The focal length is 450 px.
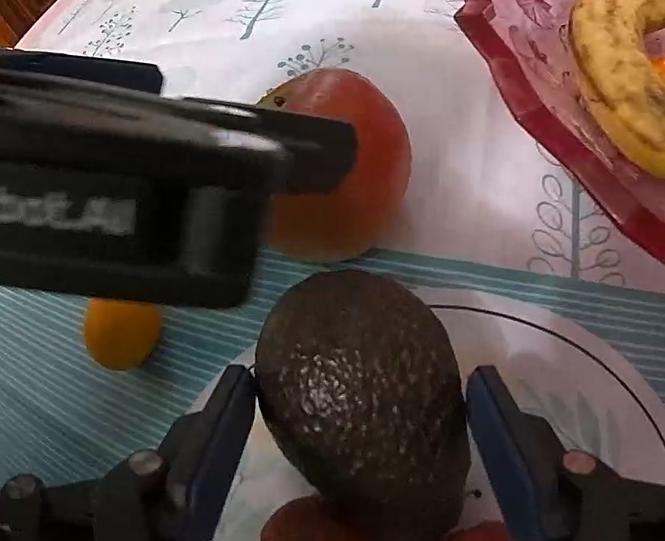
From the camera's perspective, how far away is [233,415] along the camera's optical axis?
0.331 feet

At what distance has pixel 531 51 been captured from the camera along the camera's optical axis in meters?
0.14

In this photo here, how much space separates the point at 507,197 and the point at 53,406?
226mm

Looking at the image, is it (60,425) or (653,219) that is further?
(60,425)

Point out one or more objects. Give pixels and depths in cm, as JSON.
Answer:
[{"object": "white plate", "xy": [616, 412], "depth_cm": 12.4}, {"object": "dark avocado", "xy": [366, 398], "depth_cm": 10.5}]

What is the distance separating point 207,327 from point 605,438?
0.15 metres

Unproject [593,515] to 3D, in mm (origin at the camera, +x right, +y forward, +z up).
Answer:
(44, 59, -43)

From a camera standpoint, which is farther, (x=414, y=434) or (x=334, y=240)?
(x=334, y=240)

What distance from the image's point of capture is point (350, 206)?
140mm

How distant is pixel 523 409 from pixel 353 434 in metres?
0.07

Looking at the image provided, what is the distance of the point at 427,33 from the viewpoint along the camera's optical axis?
0.22 meters

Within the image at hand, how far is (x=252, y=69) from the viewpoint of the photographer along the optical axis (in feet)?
0.79

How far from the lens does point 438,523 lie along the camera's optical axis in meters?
0.10

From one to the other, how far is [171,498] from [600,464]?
83 mm

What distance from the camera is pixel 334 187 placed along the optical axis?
0.368 feet

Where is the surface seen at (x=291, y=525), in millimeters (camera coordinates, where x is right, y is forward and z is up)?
(-13, 115, -74)

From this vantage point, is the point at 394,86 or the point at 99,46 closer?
the point at 394,86

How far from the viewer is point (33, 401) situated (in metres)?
0.18
